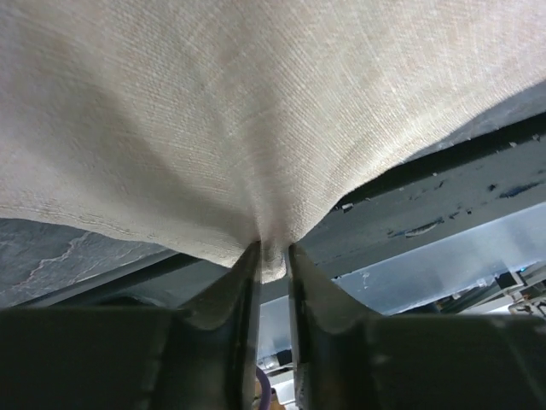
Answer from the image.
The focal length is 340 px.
Operator: Say the depth of point <311, 315>. Round it.
Robot: 7 cm.
Operator: Say the depth of point <194, 257>. Round it.
Robot: 18 cm.
Operator: Say the depth of point <340, 54>. Round it.
Robot: 10 cm.
Operator: Say the depth of point <45, 105>. Round it.
Robot: 8 cm.
Operator: Say the depth of point <335, 192>. Round it.
Robot: 15 cm.
Operator: Say the depth of point <221, 190>. Round it.
Robot: 13 cm.
Operator: does point <252, 136> sit further than 7 cm away from the lens
Robot: Yes.
